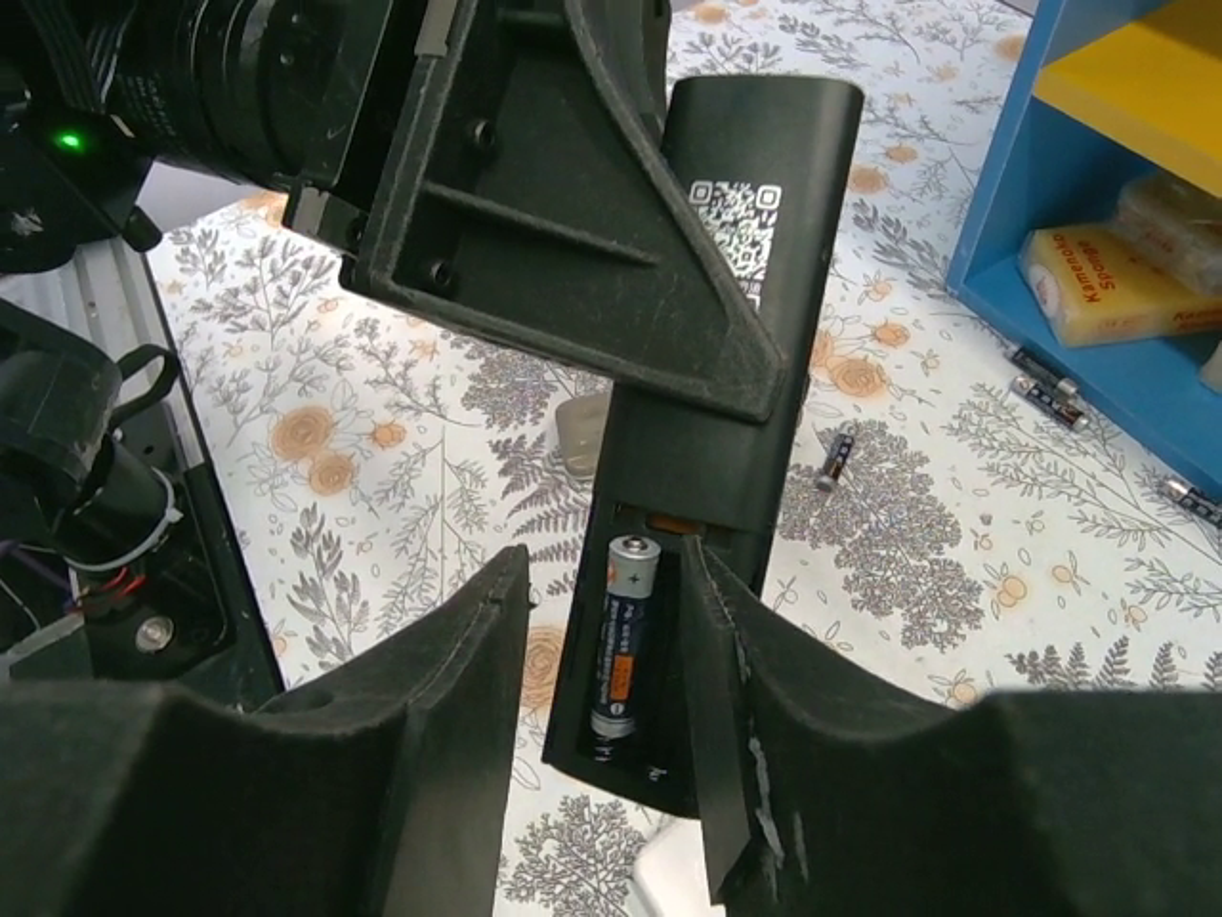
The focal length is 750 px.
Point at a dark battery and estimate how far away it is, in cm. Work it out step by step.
Pixel: (1066, 415)
Edges: (1014, 380), (1085, 427)
Apparent size = sqrt((1085 - 1014)**2 + (427 - 380)**2) = 85 px
Real size ~ 4.3 cm
Distance = focal length * real size / apparent size = 750 * 4.3 / 85 = 37.9 cm
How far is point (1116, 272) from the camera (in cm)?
39.6
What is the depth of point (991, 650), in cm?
33.8
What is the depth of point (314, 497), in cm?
42.8
